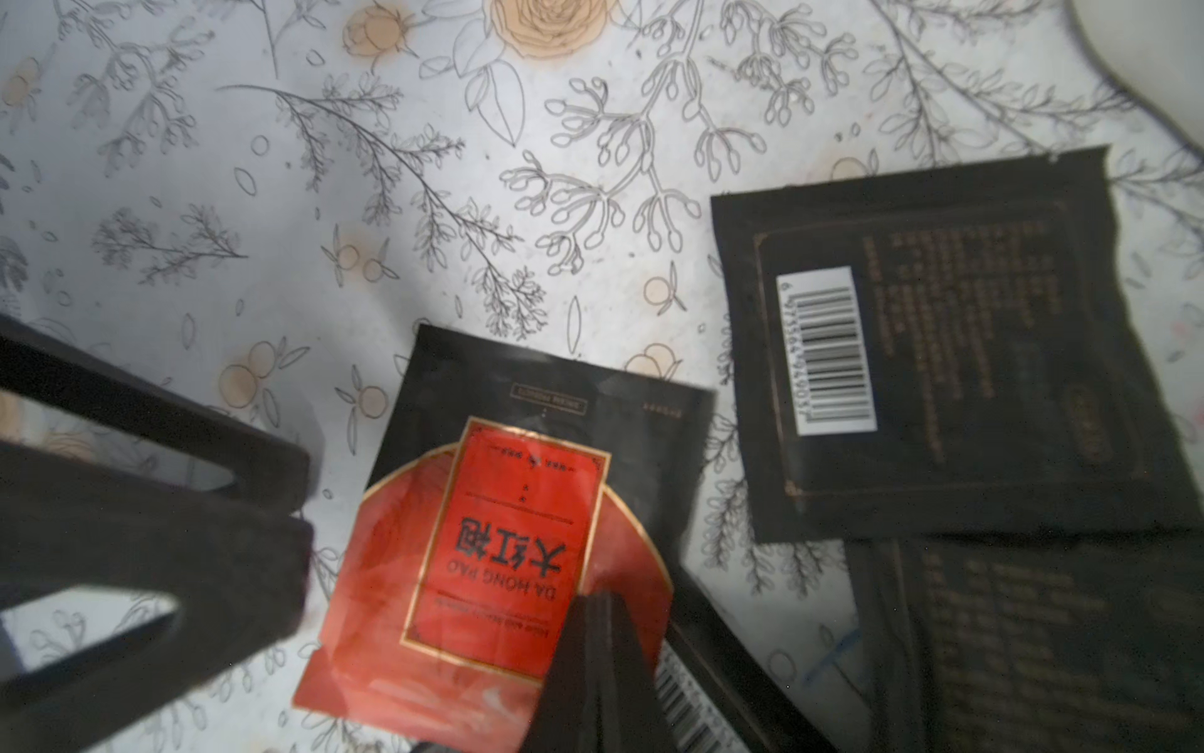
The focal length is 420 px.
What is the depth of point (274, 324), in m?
0.122
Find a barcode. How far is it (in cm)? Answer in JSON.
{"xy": [817, 296], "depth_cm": 9.8}
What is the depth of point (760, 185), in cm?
10.9
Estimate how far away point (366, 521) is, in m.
0.105
